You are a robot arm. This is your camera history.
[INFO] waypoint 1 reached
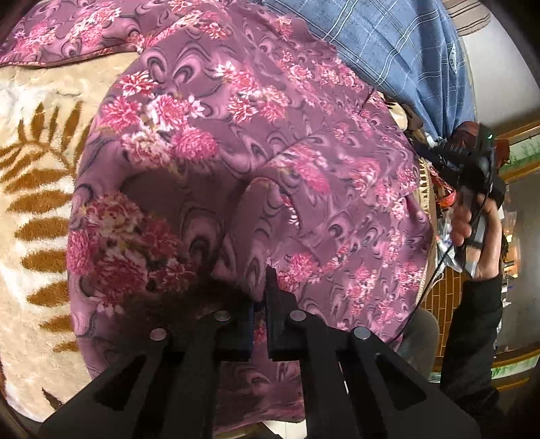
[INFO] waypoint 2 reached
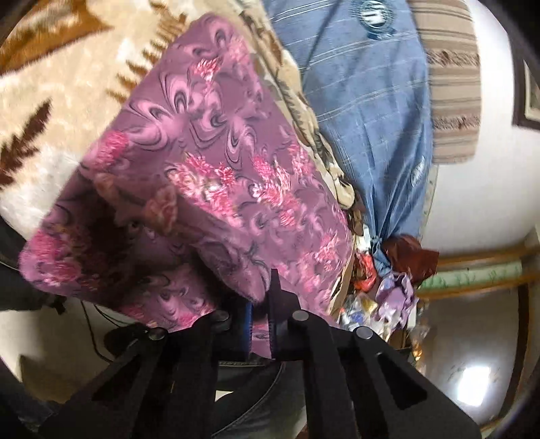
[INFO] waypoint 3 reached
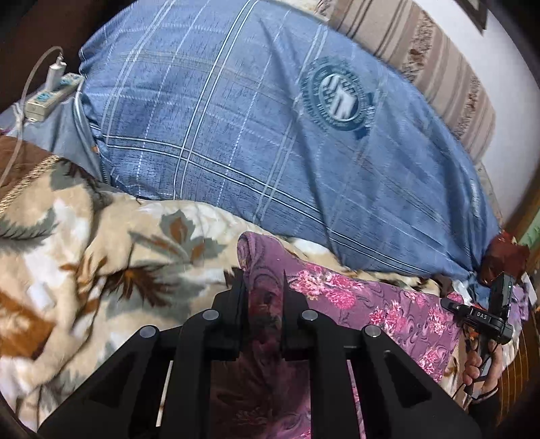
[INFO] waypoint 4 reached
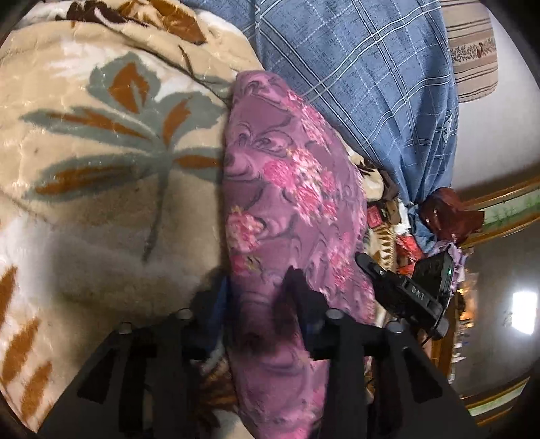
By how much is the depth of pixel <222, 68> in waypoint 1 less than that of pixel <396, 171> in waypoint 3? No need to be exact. 10 inches
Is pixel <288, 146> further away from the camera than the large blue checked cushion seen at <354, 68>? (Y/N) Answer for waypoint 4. N
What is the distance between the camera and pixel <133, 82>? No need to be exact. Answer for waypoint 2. 5 inches
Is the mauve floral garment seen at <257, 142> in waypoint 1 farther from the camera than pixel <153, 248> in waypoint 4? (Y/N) Y
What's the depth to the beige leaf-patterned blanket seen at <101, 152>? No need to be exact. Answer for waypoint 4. 3 inches
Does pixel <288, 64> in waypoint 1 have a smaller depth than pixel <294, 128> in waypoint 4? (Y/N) N
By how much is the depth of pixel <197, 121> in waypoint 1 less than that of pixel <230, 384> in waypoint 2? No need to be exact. 8 inches
